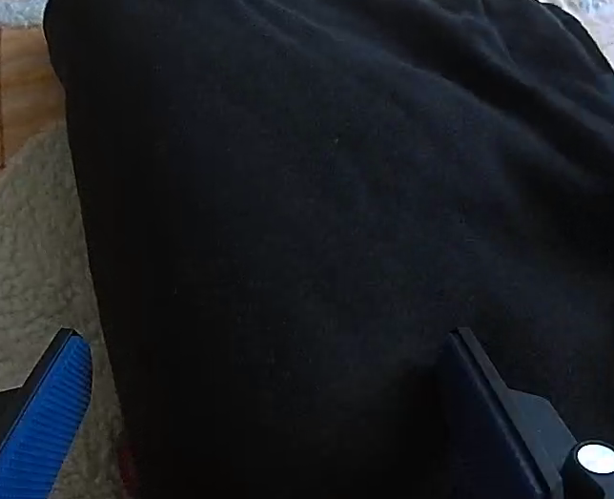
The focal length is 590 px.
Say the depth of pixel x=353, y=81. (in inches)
6.1
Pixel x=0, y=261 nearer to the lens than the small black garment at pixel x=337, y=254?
nope
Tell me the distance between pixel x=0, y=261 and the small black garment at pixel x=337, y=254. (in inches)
4.3
